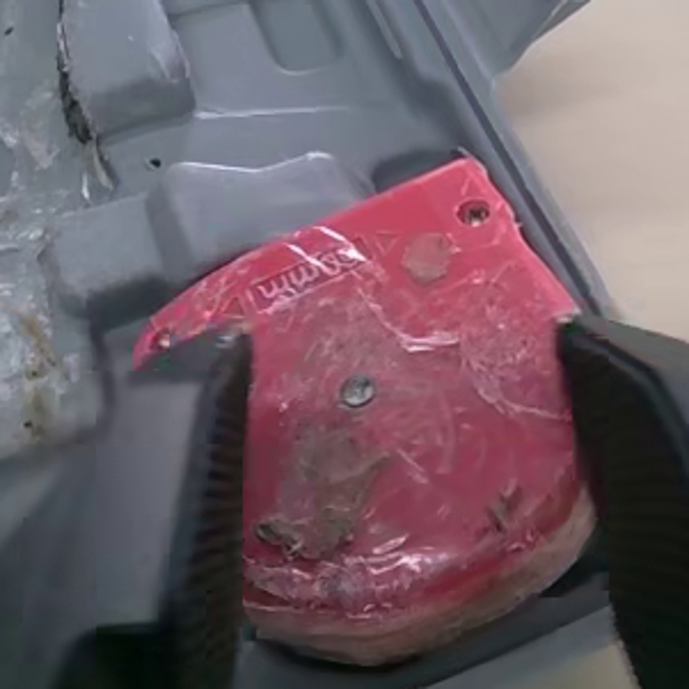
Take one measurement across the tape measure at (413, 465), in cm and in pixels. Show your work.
Physical span ≈ 5.7 cm
Opposite edges: (306, 228), (483, 620)
Span in the image = √((483 - 306)² + (620 - 228)²) = 430 px
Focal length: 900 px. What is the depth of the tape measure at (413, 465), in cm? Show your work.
Distance from the camera = focal length × physical span / span in the image = 900 × 5.7 / 430 = 11.9 cm
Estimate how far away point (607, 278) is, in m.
0.157
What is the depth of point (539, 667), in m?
0.104
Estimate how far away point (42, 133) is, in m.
0.160
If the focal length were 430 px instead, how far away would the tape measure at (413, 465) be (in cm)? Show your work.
Distance from the camera = focal length × physical span / span in the image = 430 × 5.7 / 430 = 5.7 cm
